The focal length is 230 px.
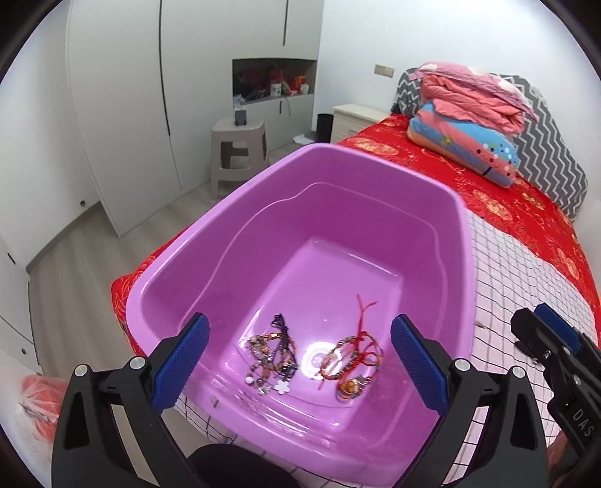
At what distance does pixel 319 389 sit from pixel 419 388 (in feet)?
0.762

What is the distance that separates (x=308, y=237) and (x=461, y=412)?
0.401 m

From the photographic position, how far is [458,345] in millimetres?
130

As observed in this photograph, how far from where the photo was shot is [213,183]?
1.322 metres

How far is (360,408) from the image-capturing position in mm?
241

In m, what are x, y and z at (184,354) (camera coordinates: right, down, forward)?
(-0.049, 0.043, 0.081)

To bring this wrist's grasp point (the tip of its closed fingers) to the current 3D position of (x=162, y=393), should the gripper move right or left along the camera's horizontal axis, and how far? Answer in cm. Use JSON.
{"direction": "left", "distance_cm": 4.7}

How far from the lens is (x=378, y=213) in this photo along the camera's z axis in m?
0.360

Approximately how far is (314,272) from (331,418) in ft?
0.791

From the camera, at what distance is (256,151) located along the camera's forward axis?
118.4cm

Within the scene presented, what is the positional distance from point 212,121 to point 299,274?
1374 millimetres

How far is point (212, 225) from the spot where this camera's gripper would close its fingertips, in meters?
0.124

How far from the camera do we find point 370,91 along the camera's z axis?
5.351 ft

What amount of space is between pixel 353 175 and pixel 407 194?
9.0 centimetres

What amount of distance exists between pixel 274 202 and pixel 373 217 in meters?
0.174

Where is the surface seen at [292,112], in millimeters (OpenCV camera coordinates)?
(-79, -1277, 1840)

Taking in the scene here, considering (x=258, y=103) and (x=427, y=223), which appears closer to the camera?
(x=427, y=223)

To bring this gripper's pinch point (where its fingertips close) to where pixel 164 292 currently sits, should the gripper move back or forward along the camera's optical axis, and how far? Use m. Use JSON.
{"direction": "forward", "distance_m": 0.036}

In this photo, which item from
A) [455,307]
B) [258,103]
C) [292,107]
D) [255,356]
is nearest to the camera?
[455,307]

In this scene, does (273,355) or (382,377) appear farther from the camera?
(273,355)

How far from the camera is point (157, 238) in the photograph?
113.4cm

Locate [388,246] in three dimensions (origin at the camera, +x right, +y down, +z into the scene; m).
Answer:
(0.154, -0.009, 0.383)

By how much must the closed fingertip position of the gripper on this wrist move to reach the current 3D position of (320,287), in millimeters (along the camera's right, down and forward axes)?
(33, 25, 248)

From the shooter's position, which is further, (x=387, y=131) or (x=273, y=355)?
(x=387, y=131)

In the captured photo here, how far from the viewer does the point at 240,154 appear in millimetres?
1338

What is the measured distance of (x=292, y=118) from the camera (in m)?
1.902

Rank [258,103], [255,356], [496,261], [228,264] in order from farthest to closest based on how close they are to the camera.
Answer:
[258,103] → [496,261] → [255,356] → [228,264]
